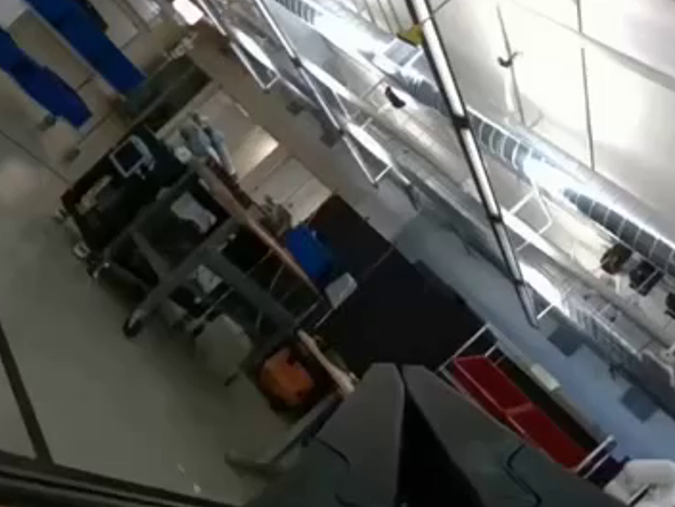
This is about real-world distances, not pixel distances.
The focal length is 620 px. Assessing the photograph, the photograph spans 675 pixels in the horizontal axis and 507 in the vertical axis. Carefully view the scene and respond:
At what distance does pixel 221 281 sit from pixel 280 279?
0.468 metres

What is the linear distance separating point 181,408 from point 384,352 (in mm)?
1305

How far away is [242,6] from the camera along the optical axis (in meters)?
4.895

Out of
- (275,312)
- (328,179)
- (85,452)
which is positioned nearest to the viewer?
(85,452)

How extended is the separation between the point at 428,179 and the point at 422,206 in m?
0.218

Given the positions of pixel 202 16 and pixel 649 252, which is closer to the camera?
pixel 649 252

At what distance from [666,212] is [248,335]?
2.871m

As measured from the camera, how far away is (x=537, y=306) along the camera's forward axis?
4592 mm

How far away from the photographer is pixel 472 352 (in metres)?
4.330

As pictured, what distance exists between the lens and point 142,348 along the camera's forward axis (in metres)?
3.826

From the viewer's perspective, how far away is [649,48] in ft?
9.286

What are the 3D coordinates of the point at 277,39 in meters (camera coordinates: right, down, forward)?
(-0.465, -1.649, 4.920)

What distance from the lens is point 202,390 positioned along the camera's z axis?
13.559 ft

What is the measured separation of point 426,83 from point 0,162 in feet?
9.714

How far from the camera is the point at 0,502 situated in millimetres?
436

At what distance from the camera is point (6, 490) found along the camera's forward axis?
438 millimetres

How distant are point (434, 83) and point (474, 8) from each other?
0.559 meters

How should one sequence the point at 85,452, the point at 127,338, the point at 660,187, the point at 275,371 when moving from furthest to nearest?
the point at 275,371
the point at 127,338
the point at 660,187
the point at 85,452

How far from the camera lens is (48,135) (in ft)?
15.914

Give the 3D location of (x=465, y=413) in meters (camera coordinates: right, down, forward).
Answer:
(0.017, 0.022, 0.083)

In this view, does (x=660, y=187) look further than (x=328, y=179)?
No

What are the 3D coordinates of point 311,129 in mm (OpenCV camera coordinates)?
(-198, -950, 4881)

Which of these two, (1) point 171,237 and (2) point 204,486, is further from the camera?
(1) point 171,237
